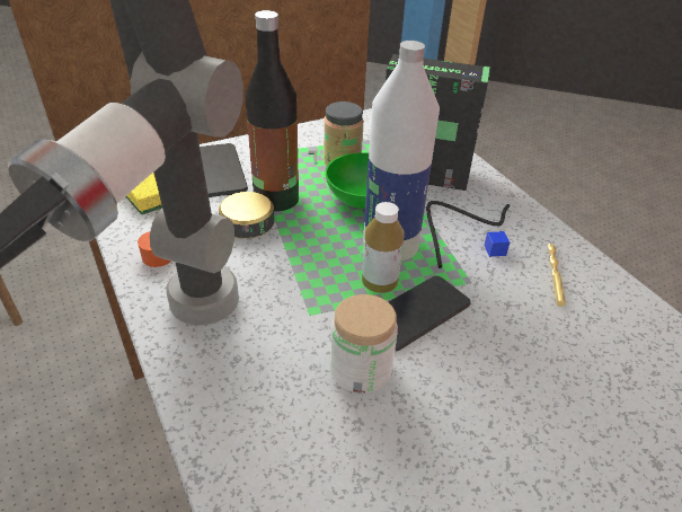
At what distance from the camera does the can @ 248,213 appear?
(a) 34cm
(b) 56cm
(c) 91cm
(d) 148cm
(c) 91cm
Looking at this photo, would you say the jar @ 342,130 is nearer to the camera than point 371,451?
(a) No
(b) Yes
(a) No
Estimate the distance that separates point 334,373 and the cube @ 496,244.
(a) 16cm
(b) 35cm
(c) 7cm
(b) 35cm
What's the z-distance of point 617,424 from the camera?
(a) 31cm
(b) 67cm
(b) 67cm
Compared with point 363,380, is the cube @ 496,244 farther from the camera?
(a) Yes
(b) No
(a) Yes
